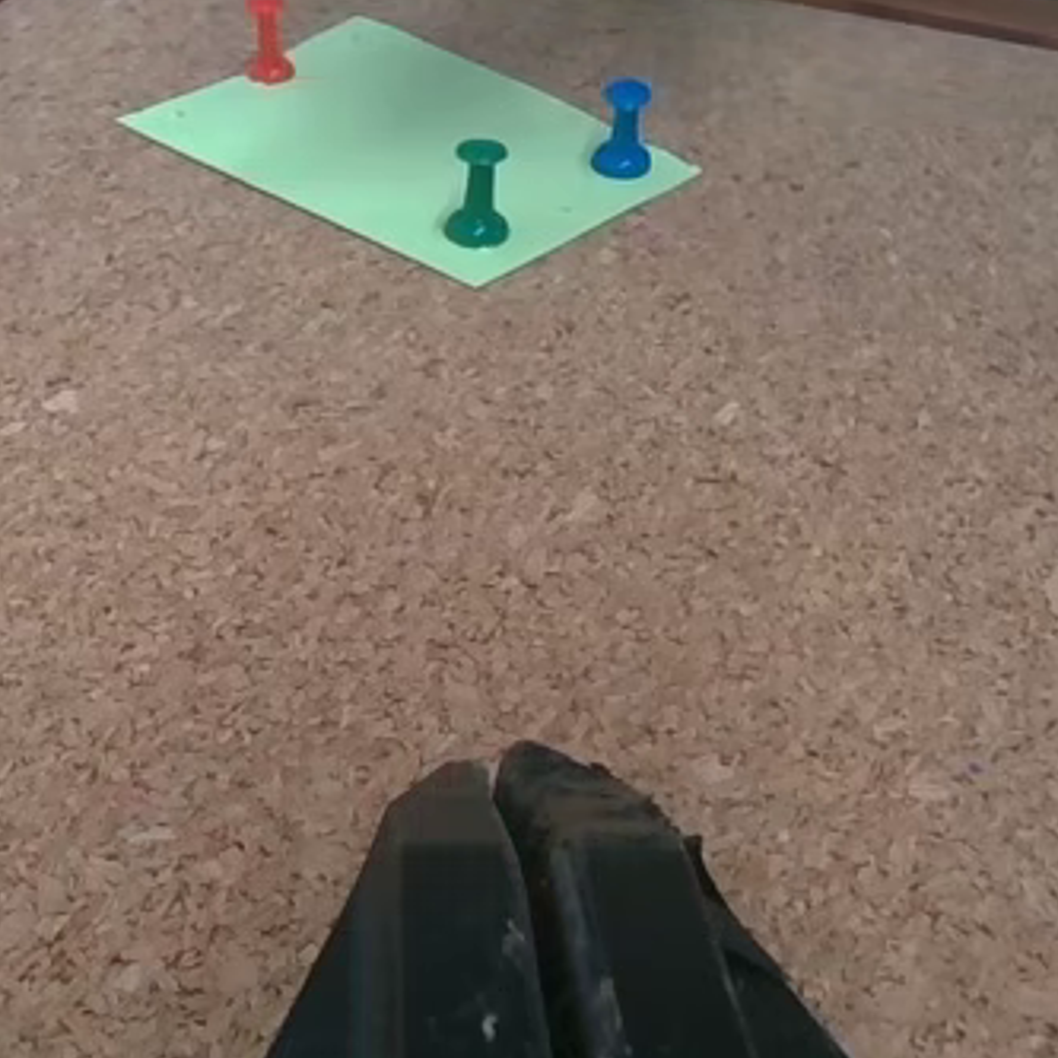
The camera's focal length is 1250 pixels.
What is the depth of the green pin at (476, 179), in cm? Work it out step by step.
Real size ~ 1.4 cm
Edges: (476, 141), (476, 249)
Size in the image = 249 - 141 = 108 px
Distance = focal length * real size / size in the image = 1250 * 1.4 / 108 = 16.2 cm
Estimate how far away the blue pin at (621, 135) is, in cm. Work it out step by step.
Real size ~ 1.4 cm
Edges: (621, 81), (621, 179)
Size in the image = 179 - 81 = 98 px
Distance = focal length * real size / size in the image = 1250 * 1.4 / 98 = 17.9 cm
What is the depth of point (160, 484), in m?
0.14
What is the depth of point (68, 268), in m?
0.16
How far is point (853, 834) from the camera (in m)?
0.11
